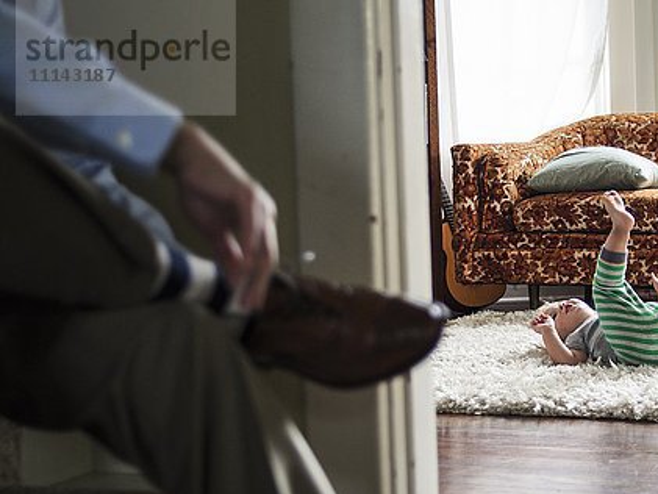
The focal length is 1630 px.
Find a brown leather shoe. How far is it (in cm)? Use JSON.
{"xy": [341, 332], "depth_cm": 250.3}
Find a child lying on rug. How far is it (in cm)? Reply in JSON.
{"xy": [632, 313], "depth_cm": 402.7}
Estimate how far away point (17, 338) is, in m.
2.494
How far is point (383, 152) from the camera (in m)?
2.763
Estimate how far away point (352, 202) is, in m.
2.757
